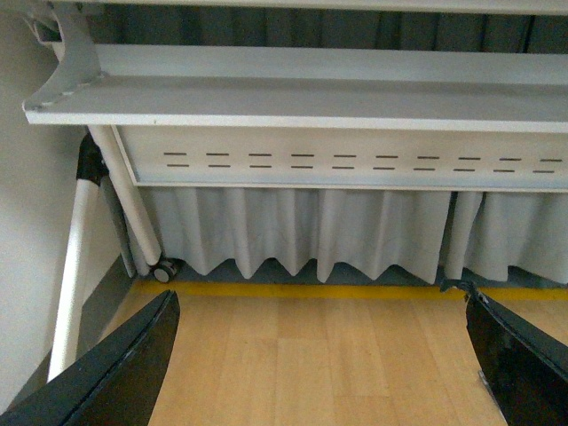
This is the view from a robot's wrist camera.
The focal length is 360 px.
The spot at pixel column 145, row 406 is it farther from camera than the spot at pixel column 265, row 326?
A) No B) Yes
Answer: A)
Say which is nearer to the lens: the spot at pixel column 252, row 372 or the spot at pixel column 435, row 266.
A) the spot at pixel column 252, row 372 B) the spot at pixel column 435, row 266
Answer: A)
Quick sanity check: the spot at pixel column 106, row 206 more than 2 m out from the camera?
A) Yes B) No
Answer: B)
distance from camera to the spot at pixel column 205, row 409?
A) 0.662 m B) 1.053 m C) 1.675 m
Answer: A)
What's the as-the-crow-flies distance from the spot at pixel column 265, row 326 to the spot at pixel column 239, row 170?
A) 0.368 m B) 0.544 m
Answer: A)
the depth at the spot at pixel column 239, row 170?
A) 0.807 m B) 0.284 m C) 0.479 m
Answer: A)
